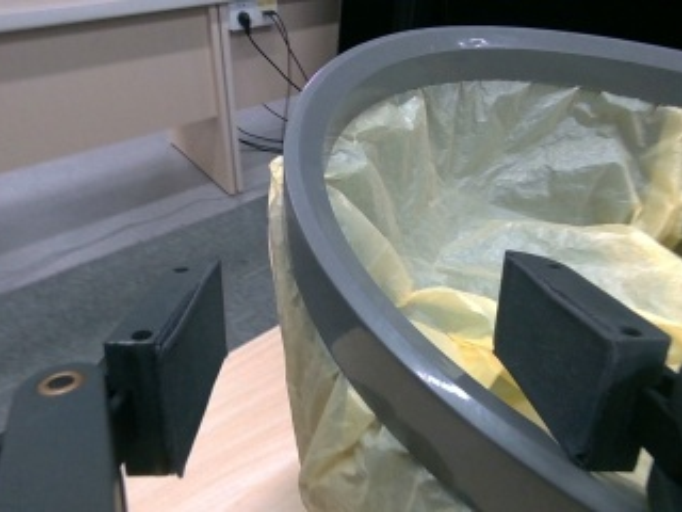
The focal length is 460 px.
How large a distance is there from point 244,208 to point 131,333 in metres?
1.705

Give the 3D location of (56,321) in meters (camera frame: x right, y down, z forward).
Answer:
(-0.796, 0.182, 1.260)

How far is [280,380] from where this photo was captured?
413 mm

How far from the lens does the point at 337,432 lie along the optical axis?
0.094 meters

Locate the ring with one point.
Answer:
(344,321)

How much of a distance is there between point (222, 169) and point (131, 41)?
1.837ft

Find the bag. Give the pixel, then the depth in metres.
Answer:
(538, 161), 0.250 metres

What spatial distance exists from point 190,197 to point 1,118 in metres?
0.683

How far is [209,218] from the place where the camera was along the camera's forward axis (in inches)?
65.60

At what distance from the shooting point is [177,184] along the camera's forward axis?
72.26 inches

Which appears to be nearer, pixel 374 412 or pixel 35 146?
pixel 374 412

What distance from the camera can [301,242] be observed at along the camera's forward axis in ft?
0.320

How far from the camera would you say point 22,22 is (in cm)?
107.9

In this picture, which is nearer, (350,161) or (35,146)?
(350,161)

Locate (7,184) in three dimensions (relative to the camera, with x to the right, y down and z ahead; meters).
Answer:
(-1.321, -0.283, 1.773)

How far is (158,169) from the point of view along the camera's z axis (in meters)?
1.917

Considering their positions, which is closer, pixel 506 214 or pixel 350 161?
pixel 350 161

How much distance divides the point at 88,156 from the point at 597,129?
2.153 metres

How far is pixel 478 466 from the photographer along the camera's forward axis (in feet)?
0.252
